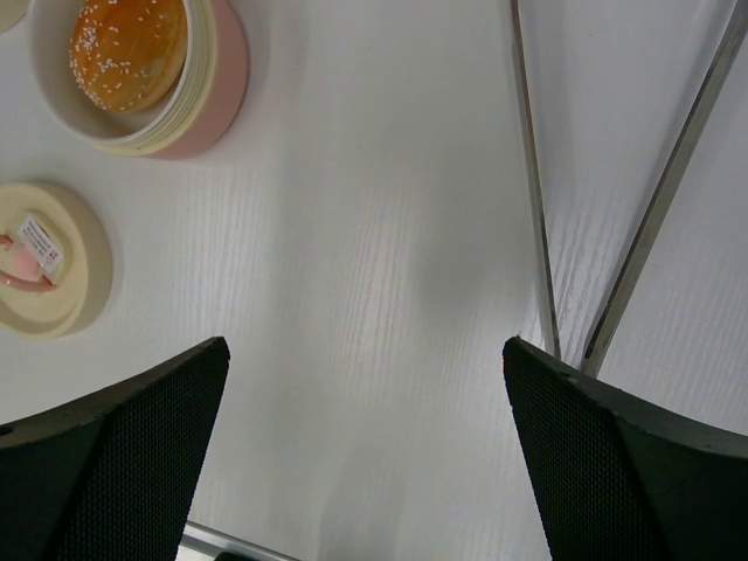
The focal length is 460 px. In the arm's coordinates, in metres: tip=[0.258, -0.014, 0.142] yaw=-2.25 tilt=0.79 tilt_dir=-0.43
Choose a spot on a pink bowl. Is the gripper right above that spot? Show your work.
Pink bowl: at (216, 116)
Going straight down, the gripper lands at: (417, 295)
Error right in the picture ≈ -0.117 m
Error up in the picture ≈ 0.105 m
Picture right, in the arm's axes = (cos(yaw), sin(yaw)) = (cos(-2.25), sin(-2.25)) = (-0.628, -0.778)
Picture up, in the arm's axes = (-sin(yaw), cos(yaw)) = (0.778, -0.628)
Move = error right * picture right + error up * picture up = -0.117 * (-0.628, -0.778) + 0.105 * (0.778, -0.628) = (0.155, 0.025) m
New position = tip + move = (0.258, -0.014) + (0.155, 0.025) = (0.413, 0.011) m
Distance to move = sqrt(0.155^2 + 0.025^2) = 0.157 m
Lined up (within 0.02 m)? 0.157 >= 0.02, so no
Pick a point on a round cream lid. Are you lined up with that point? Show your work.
Round cream lid: at (44, 216)
Going straight down, the gripper lands at: (417, 295)
Error right in the picture ≈ -0.264 m
Error up in the picture ≈ 0.048 m
Picture right, in the arm's axes = (cos(yaw), sin(yaw)) = (cos(-2.25), sin(-2.25)) = (-0.628, -0.778)
Picture up, in the arm's axes = (-sin(yaw), cos(yaw)) = (0.778, -0.628)
Move = error right * picture right + error up * picture up = -0.264 * (-0.628, -0.778) + 0.048 * (0.778, -0.628) = (0.203, 0.175) m
New position = tip + move = (0.258, -0.014) + (0.203, 0.175) = (0.461, 0.161) m
Distance to move = sqrt(0.203^2 + 0.175^2) = 0.268 m
Lined up (within 0.02 m)? 0.268 >= 0.02, so no
